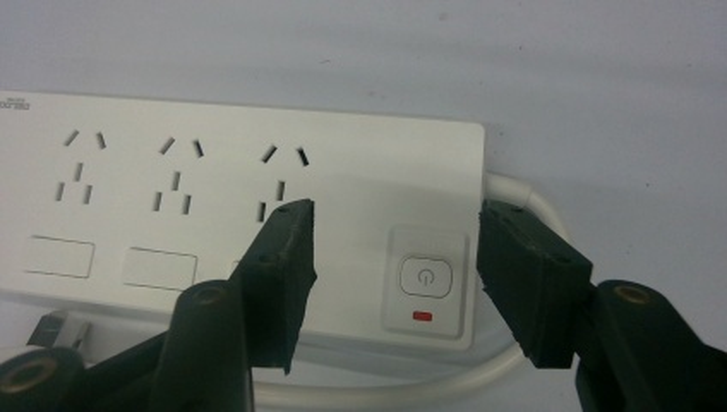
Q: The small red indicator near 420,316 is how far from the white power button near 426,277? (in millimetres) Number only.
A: 14
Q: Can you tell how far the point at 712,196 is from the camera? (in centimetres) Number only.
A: 15.1
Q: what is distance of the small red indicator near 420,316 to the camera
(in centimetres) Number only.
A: 12.9
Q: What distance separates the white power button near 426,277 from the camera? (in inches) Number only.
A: 5.2
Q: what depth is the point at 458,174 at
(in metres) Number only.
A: 0.138
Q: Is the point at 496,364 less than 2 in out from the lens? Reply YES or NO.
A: NO.
